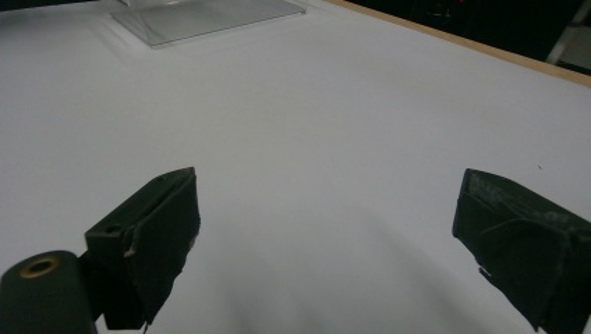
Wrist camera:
Work out how far point (137, 181) is from point (390, 240). Measure in millimetres. Just the number. 165
Which sits further from the lens, point (287, 64) or point (114, 320)? point (287, 64)
Please determine how far apart point (114, 320) and point (287, 64) are. Measure in millimetres. Just the number. 310
Looking at this photo, what's the depth of point (137, 181), in millimetres? Just the number. 201
How big is the depth gap between point (481, 128) and point (390, 240), in millimetres? Just the number. 85
i need the depth for point (121, 100)
Measure in millimetres. Just the number. 274
distance from camera to point (384, 123), in millimetres? Just the number. 259
